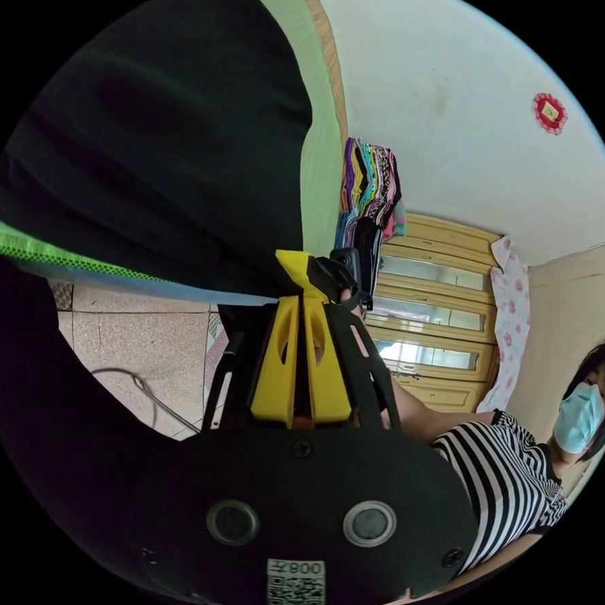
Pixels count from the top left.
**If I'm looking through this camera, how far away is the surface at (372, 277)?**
0.91 metres

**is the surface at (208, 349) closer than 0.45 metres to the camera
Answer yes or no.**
No

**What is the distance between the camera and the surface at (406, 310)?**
1.63 metres

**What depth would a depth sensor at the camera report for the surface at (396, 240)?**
1.61 metres

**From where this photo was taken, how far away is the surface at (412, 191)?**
1.31 metres

